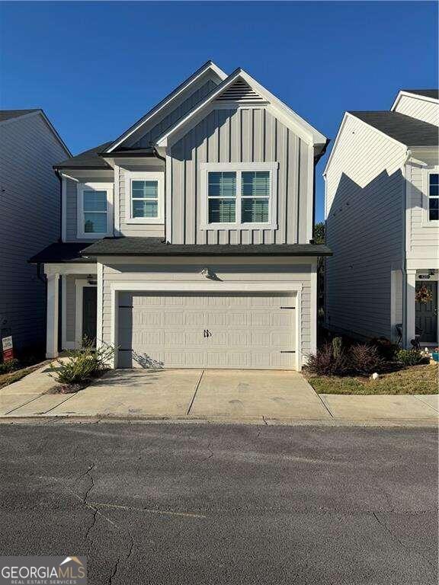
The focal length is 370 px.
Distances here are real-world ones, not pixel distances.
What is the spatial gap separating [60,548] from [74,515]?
53cm

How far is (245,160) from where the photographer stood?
10.9 metres

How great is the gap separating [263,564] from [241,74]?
11406 millimetres

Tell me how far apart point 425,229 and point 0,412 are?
12.8 meters

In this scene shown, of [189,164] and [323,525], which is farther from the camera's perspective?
[189,164]

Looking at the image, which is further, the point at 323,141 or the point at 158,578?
the point at 323,141

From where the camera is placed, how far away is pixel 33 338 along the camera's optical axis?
16141mm

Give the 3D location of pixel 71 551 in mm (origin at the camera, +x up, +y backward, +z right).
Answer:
(-2291, -3260, -1308)

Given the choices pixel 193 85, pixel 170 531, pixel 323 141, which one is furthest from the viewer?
pixel 193 85

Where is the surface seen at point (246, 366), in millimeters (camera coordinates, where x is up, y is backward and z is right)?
(-2162, -10742, 787)

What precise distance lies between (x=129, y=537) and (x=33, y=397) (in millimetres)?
5741

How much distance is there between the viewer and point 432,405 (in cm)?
755

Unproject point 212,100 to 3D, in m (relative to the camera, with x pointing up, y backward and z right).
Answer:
(5.58, -10.74, -0.21)

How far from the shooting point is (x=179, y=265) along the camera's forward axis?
1074cm

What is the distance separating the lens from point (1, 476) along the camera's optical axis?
15.3 feet

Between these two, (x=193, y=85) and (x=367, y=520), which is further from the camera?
(x=193, y=85)

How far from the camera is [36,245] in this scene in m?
16.6

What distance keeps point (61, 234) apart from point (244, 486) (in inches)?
465

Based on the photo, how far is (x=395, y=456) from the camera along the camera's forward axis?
525cm

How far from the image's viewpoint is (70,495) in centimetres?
420

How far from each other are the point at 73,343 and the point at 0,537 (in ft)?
33.9

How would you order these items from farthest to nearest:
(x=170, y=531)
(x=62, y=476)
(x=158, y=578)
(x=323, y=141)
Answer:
1. (x=323, y=141)
2. (x=62, y=476)
3. (x=170, y=531)
4. (x=158, y=578)

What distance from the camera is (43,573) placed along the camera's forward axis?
10.2 feet
